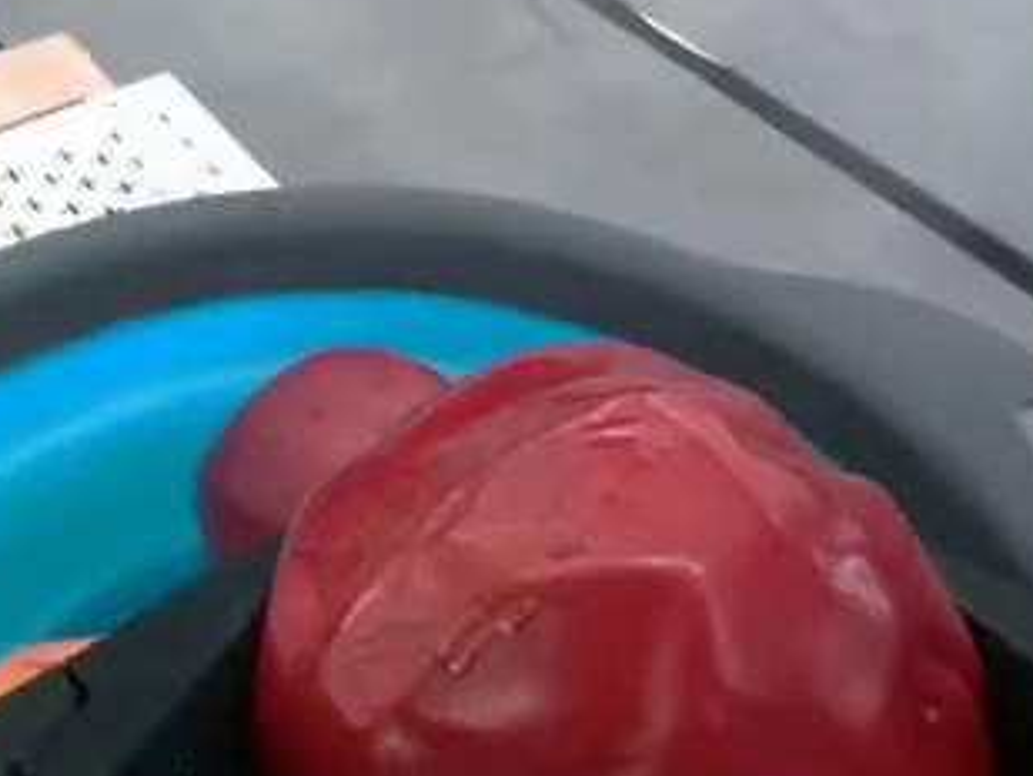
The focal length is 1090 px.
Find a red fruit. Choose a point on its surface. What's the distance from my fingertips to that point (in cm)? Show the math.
Where the fingertips would meet: at (598, 579), depth ≈ 10.9 cm
Red fruit: at (620, 724), depth ≈ 7.0 cm
Ahead = object depth − fingertip depth = 7.0 − 10.9 = -3.9 cm
Right of the fingertips ≈ -0.2 cm
Down from the fingertips ≈ 0.3 cm
Total distance = √(ahead² + right² + down²) = √((-3.9)² + (-0.2)² + 0.3²) = 3.9 cm
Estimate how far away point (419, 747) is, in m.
0.072
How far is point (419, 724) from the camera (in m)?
0.072
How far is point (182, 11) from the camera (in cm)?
223.6
